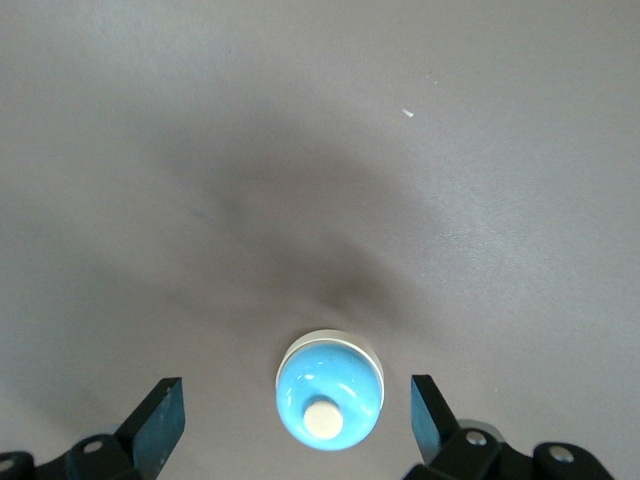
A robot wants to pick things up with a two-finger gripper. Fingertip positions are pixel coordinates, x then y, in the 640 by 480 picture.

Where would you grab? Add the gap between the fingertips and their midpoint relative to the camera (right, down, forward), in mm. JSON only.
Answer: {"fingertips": [[264, 367], [403, 397]], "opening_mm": 80, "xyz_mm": [6, 79, 218]}

